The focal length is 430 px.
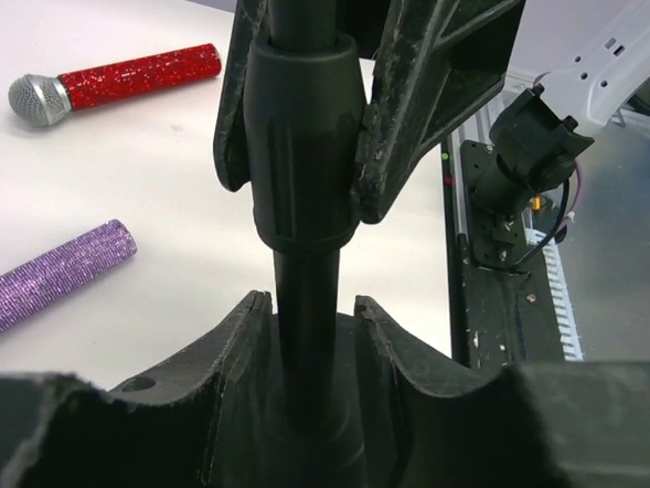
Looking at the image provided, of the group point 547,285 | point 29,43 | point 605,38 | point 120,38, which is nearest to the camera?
point 605,38

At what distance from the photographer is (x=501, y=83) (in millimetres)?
130

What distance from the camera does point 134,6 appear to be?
603mm

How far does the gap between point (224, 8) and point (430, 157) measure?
395 millimetres

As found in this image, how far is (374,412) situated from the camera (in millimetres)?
96

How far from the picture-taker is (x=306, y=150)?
0.261ft

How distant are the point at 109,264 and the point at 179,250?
0.064 m

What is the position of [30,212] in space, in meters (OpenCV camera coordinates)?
(-0.277, -0.030, 0.401)

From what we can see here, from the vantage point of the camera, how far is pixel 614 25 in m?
0.370

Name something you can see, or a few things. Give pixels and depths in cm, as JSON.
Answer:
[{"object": "red microphone", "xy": [134, 73], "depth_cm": 48.1}, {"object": "purple microphone", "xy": [44, 278], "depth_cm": 33.8}]

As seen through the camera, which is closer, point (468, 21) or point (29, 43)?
point (468, 21)

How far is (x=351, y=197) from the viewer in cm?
8.8

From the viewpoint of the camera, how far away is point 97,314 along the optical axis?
0.364m

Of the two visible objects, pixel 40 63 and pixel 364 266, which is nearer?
pixel 364 266

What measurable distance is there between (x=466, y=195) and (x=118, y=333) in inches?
16.13

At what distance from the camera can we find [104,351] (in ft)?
1.144

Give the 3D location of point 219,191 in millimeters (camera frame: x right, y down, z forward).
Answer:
(-113, -56, 461)
